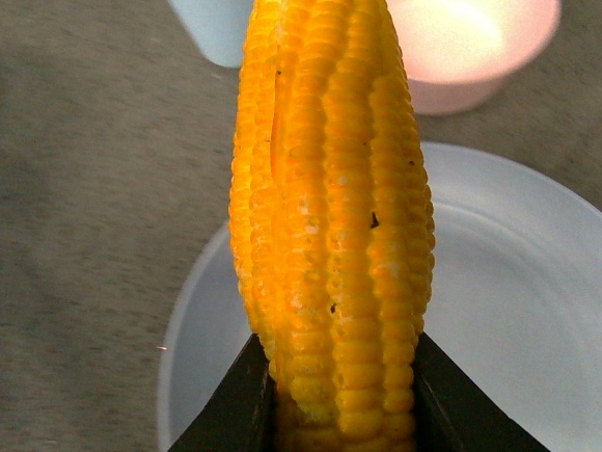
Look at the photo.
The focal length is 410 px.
Does the spot at pixel (175, 92) sit beyond the 10 centimeters mark from the camera? Return a boolean.
=> true
depth from camera for the spot at pixel (182, 414)
=> 18.1 centimeters
How far from the spot at pixel (38, 131) is the spot at pixel (402, 120)?
=> 28.3 centimeters
Which is more close to camera, the spot at pixel (115, 198) or the spot at pixel (402, 120)?
=> the spot at pixel (402, 120)
